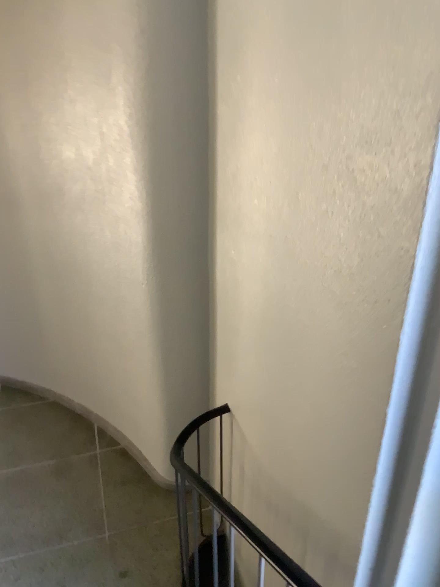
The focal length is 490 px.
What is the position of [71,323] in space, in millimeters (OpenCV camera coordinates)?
(-1045, 256, 3457)

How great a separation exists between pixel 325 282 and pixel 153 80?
1.31 meters

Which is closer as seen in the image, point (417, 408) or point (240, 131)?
point (417, 408)

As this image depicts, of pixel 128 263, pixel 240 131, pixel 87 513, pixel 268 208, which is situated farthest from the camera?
pixel 87 513

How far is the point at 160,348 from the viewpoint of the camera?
2.69 metres

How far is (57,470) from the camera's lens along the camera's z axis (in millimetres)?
3232

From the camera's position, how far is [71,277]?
10.7ft

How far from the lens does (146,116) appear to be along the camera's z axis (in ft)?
7.15

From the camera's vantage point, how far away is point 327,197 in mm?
1251

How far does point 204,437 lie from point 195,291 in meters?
0.84

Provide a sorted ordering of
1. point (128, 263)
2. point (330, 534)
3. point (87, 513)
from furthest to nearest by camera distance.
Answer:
point (87, 513)
point (128, 263)
point (330, 534)

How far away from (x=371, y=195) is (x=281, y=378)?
0.84 meters

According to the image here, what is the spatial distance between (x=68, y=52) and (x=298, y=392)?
204cm

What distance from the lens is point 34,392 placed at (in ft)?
13.1

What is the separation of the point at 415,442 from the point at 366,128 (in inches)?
28.3

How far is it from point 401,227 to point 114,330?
2.36 metres

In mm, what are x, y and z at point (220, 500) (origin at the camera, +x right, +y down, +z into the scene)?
(3, 712, 1640)

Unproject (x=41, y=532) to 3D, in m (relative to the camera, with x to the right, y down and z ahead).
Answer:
(-1.02, 1.41, 2.82)

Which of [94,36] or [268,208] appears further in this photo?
[94,36]

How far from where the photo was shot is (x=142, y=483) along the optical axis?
10.3 feet

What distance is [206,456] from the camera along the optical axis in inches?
109

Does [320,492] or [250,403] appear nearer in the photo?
[320,492]

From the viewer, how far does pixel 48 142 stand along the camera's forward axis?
9.51ft
